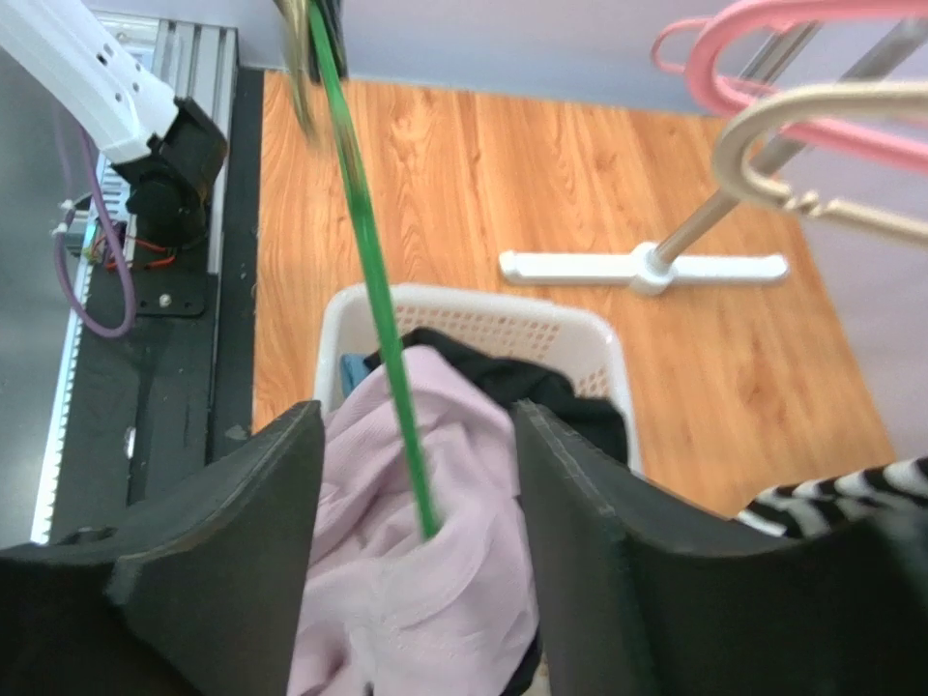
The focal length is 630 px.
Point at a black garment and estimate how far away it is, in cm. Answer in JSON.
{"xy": [516, 380], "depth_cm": 50.8}
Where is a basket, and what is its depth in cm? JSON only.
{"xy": [541, 332], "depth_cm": 56.8}
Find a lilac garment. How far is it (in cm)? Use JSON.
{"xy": [417, 617], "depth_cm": 38.2}
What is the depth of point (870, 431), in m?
0.707
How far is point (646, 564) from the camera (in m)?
0.065
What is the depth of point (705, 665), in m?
0.058
